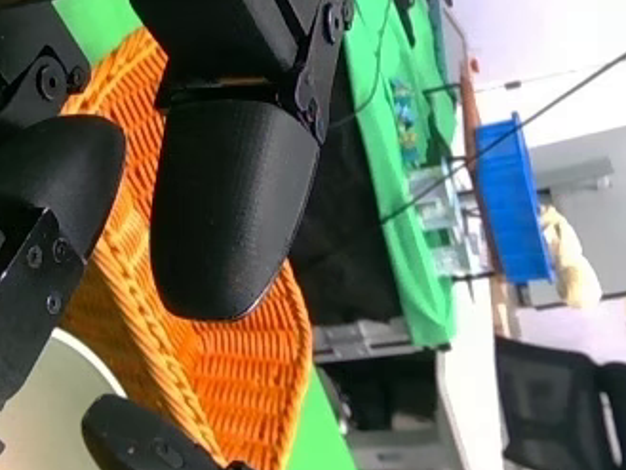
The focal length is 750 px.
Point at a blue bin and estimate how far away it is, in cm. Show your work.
Position in the image: (505, 170)
Edges: (493, 125), (527, 281)
Apparent size = sqrt((527 - 493)^2 + (281 - 125)^2) = 160 px
Real size: about 26.0 cm
Depth = focal length * real size / apparent size = 750 * 26.0 / 160 = 121.9 cm
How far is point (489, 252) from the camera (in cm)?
122.1
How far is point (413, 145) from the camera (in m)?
1.14
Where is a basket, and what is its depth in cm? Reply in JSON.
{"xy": [229, 381], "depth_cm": 55.7}
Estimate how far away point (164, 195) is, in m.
0.12
